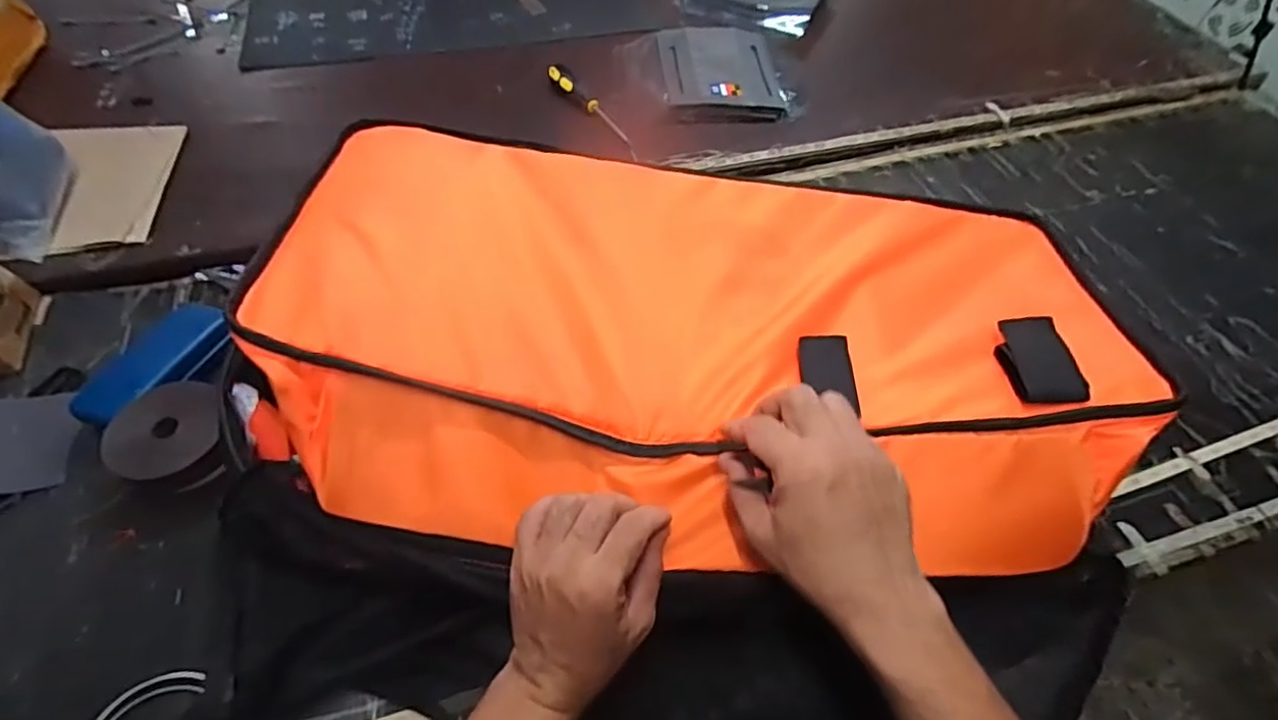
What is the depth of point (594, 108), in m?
0.87
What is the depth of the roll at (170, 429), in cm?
53.5
